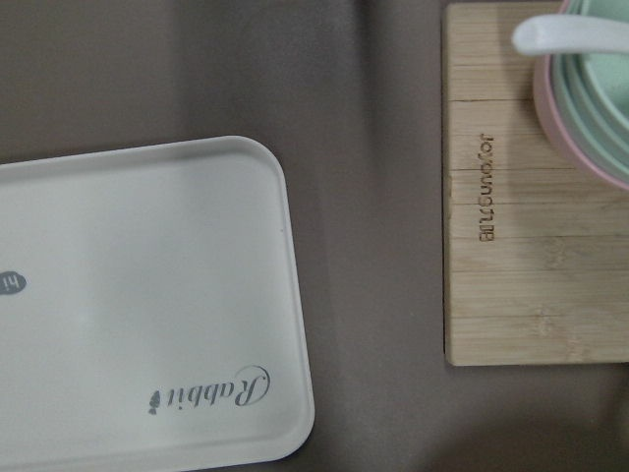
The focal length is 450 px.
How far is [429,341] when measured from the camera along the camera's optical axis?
0.320 m

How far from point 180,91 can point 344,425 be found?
0.260 metres

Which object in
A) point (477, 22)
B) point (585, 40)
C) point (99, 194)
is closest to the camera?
point (585, 40)

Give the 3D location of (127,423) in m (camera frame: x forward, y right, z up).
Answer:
(0.323, -0.134, -0.135)

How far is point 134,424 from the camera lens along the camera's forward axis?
32.4 centimetres

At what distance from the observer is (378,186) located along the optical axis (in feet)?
1.033

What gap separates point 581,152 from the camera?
0.238 metres

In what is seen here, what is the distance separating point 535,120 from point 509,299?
0.119 m

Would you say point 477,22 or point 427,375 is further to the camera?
point 427,375

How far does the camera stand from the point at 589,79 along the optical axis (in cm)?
20.4

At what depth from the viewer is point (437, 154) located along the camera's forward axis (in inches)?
12.34

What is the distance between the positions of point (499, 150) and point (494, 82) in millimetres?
45

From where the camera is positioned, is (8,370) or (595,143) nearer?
(595,143)

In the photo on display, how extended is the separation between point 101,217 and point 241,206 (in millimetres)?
97

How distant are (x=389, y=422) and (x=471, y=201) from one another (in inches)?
6.50

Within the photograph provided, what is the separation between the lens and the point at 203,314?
0.319 metres

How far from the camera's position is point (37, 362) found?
1.053 feet

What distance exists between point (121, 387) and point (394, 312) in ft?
0.658

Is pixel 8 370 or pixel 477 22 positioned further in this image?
pixel 8 370

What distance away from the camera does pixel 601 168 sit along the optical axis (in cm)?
23.7

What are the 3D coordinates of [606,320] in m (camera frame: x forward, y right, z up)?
(0.304, 0.195, -0.057)

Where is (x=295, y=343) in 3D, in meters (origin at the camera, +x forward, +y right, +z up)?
(0.320, -0.014, -0.077)

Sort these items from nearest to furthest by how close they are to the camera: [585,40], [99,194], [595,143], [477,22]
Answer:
1. [585,40]
2. [595,143]
3. [477,22]
4. [99,194]
